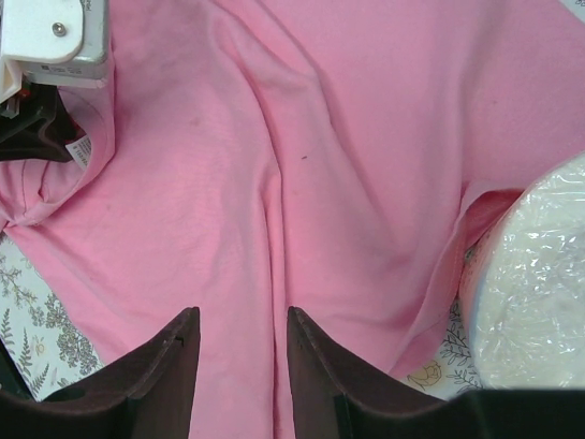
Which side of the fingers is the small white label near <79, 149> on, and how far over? Something like 126 millimetres to the left.
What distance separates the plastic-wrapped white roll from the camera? Around 134 millimetres.
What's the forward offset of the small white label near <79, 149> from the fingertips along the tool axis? About 189 millimetres along the axis.
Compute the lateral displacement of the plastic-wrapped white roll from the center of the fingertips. Looks like 91 millimetres to the right.
